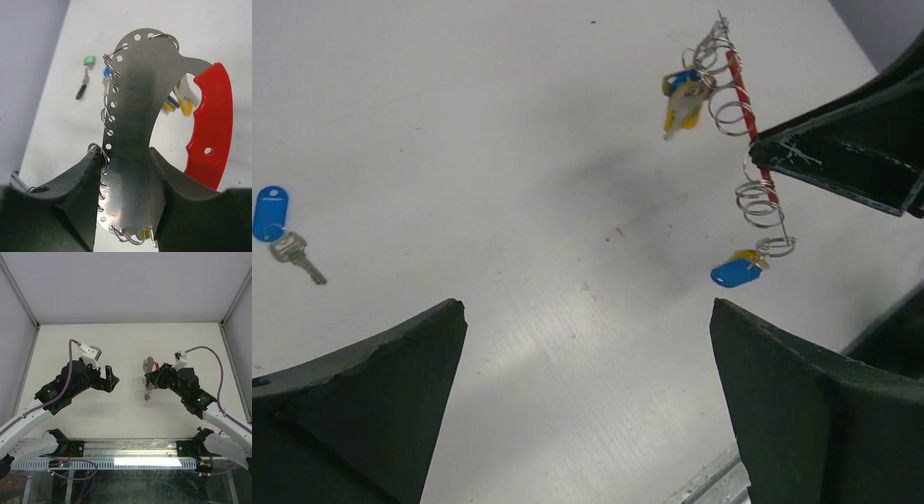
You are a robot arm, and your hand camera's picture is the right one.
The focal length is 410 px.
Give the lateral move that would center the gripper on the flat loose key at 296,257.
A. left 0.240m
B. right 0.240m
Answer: A.
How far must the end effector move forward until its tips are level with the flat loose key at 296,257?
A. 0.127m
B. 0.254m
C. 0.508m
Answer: A.
